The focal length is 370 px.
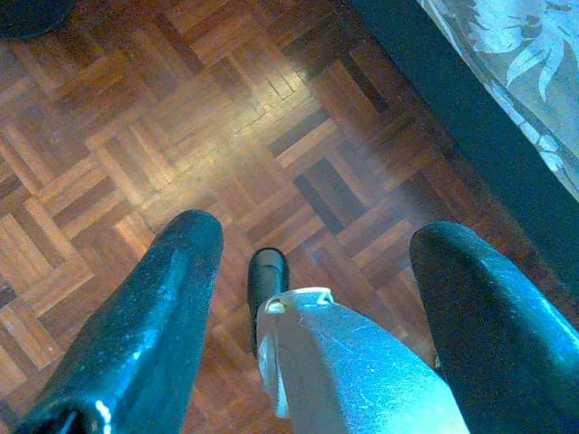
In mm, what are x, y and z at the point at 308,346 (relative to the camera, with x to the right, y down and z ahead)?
(10, 70, 192)

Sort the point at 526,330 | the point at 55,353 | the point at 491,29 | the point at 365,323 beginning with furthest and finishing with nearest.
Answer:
the point at 55,353 > the point at 491,29 > the point at 365,323 > the point at 526,330

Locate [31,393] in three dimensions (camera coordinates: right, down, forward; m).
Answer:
(-0.444, 0.309, 0.626)

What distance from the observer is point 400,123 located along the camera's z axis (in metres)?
0.667

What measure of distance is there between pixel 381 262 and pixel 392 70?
354 mm

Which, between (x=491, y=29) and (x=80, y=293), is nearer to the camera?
(x=491, y=29)

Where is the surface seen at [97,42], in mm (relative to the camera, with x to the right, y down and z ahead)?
(-342, -310, 648)

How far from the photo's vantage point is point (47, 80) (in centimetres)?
64.6

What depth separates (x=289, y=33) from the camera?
0.661m

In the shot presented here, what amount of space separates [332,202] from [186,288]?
1.981ft

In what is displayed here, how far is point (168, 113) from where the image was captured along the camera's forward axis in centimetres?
65.1

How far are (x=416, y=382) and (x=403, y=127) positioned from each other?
587 millimetres

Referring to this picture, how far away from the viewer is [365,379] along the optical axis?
15.1cm

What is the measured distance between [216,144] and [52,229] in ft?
1.066

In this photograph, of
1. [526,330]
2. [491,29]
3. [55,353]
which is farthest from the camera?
[55,353]

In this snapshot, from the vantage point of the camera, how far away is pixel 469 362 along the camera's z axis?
0.243ft

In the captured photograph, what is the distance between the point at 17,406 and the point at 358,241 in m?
0.656

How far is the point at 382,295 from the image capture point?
2.181 feet

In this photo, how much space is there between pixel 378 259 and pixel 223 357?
0.330 metres

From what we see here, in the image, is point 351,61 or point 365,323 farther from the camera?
point 351,61

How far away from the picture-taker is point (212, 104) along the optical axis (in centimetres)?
65.4

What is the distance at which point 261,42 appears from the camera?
660 mm

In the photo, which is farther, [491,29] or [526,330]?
[491,29]
